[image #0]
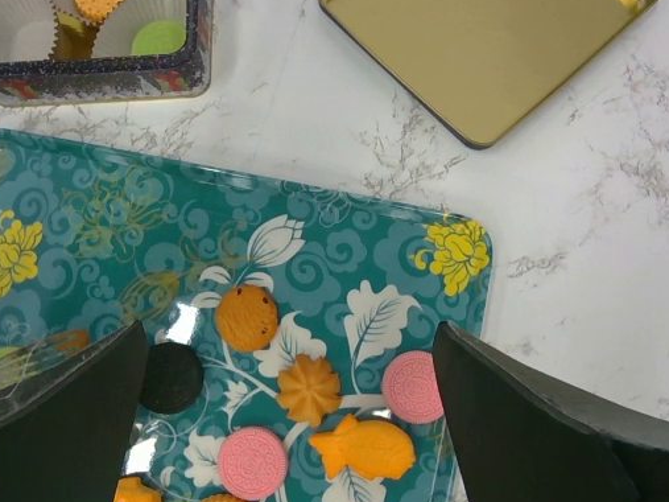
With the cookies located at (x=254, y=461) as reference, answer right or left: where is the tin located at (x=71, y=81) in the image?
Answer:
left
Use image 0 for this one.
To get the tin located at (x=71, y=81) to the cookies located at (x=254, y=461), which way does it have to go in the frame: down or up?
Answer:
down
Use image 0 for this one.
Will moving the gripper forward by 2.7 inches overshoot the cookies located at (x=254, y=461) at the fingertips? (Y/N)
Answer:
Y
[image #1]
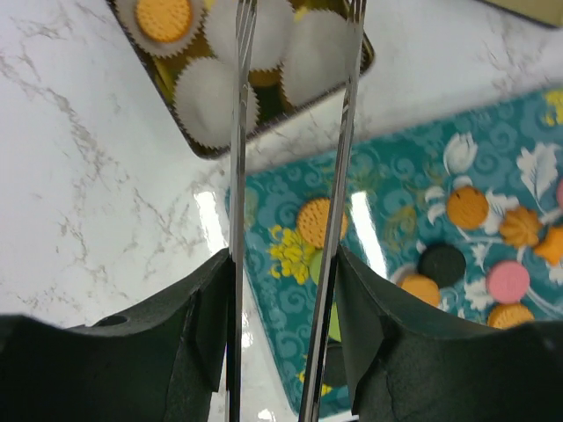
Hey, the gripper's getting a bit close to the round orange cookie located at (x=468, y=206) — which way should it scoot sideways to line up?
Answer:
right
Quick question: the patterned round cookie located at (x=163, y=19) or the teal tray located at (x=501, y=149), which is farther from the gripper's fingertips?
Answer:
the teal tray
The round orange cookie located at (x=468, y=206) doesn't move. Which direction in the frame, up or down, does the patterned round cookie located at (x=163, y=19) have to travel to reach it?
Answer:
down
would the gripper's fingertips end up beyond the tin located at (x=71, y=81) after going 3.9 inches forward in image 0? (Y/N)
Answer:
N
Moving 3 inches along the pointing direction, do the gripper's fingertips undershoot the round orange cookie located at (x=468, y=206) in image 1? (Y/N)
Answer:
Y
